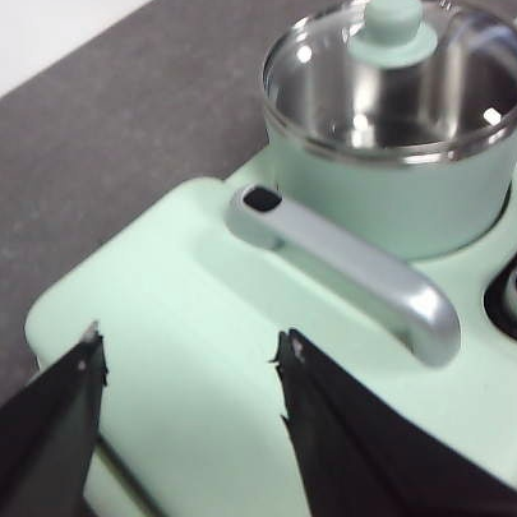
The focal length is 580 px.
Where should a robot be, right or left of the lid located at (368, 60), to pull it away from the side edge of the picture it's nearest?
left
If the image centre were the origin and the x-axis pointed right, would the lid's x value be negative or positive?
positive
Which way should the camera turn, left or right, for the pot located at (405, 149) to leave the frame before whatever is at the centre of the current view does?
left
